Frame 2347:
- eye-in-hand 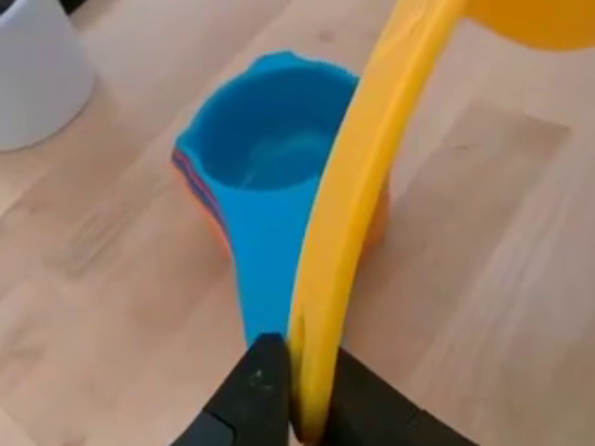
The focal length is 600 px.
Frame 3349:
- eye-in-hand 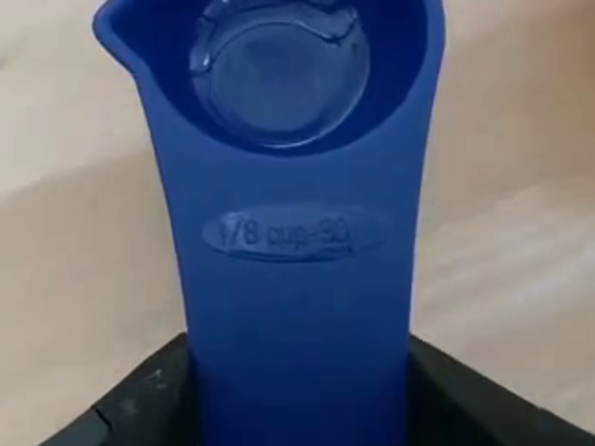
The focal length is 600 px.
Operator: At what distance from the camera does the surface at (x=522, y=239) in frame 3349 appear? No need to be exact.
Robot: 16 centimetres or so.
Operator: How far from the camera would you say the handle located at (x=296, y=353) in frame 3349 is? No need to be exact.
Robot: Maybe 9 centimetres.
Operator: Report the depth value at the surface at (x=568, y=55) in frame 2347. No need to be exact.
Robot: 32 centimetres or so.
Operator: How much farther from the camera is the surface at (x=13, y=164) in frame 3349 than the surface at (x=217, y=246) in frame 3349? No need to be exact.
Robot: 6 centimetres, approximately.
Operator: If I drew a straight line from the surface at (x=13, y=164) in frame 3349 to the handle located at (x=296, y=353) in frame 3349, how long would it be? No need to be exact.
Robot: Just about 10 centimetres.
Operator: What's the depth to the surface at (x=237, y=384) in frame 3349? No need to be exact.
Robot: I'd estimate 9 centimetres.
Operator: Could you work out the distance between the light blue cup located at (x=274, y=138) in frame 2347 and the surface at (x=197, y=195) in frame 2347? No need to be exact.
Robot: About 5 centimetres, straight-line.
